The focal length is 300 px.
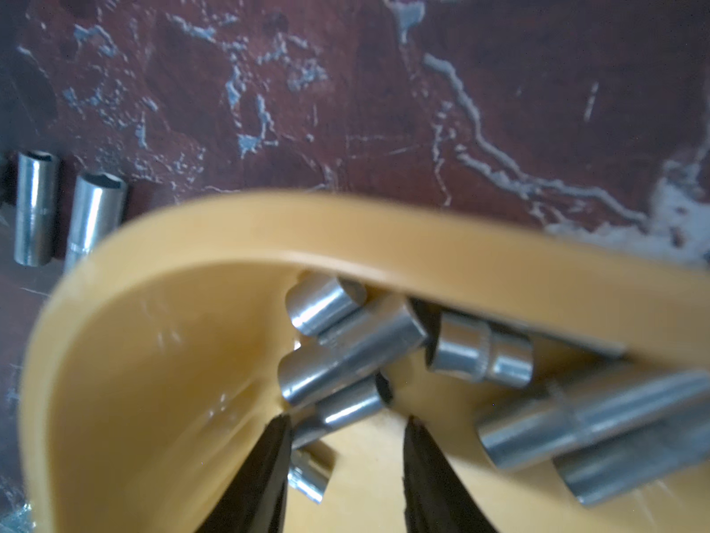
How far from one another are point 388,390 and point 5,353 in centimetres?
22.4

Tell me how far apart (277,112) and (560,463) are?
120mm

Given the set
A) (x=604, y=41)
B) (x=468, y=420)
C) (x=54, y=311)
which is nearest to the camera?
(x=54, y=311)

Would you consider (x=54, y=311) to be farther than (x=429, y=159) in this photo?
No

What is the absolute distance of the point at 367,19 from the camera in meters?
0.078

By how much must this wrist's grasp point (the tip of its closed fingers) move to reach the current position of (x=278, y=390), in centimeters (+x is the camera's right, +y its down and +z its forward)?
(-2.3, -0.9, 0.8)

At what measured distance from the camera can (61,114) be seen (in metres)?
0.114

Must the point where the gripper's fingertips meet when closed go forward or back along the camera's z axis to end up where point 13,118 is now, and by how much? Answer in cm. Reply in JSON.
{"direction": "forward", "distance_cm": 2.6}

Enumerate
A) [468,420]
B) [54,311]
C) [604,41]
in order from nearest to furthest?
[54,311], [604,41], [468,420]

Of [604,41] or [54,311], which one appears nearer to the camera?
[54,311]

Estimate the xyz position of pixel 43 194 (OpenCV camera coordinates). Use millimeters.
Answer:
(-128, -28, 117)

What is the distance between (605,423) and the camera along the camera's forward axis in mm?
70

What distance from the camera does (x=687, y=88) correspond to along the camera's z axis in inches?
2.59

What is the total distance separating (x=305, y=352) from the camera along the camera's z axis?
0.086m

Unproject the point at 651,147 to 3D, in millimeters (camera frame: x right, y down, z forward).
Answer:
(66, -25, 70)

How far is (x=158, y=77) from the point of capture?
9.9 cm

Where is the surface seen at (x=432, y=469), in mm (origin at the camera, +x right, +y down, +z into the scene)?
(18, 45, 73)

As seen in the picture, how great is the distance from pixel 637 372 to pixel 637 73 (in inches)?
2.39

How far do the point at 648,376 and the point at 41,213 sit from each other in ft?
0.675

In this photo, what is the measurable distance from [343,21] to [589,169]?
0.072 m

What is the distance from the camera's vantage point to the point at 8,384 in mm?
171

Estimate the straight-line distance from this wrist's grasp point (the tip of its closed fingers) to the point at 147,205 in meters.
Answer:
0.107

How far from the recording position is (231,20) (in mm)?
88

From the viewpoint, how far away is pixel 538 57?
0.233 ft

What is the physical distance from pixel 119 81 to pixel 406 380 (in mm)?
139

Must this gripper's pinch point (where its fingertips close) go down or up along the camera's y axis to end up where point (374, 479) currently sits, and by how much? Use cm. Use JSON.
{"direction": "down", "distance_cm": 2.1}
